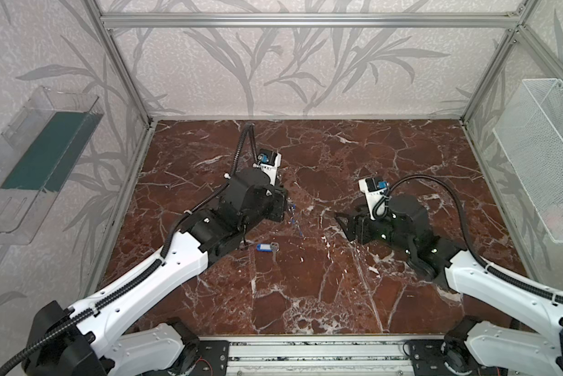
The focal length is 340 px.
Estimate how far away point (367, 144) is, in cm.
116.9
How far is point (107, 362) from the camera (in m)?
0.46
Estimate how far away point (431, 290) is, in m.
0.85
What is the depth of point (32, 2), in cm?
74.4
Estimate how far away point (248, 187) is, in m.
0.56
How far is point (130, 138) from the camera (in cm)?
119.3
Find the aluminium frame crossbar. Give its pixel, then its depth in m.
(482, 21), 0.976 m
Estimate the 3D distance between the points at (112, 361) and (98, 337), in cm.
10.4
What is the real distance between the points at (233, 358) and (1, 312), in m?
0.48
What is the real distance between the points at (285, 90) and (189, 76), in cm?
33.1
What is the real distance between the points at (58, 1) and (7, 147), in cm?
39.1
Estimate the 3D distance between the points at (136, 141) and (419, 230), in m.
1.03
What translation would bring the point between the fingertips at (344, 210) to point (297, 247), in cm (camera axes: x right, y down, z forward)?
-11.5, 11.9, 9.4
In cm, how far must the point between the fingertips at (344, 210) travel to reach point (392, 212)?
19.8
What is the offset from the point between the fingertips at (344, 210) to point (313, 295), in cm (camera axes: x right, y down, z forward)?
-7.7, 21.4, 1.4
